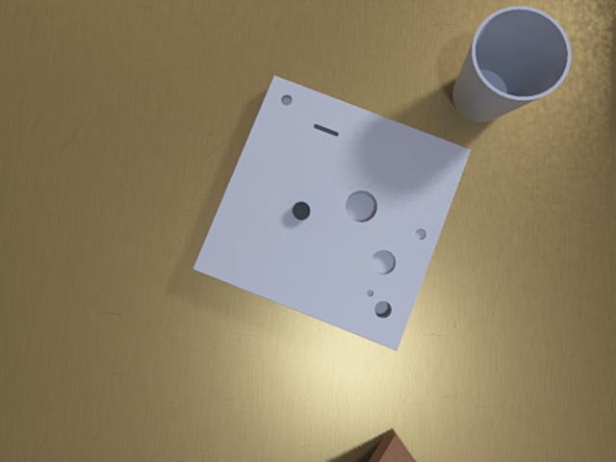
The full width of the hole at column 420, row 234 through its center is 1.1 centimeters.
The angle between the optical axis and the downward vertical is 6°.
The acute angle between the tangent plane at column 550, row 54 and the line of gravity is 8°.
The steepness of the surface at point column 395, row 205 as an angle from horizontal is 0°.
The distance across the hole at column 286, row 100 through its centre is 1.2 centimeters.
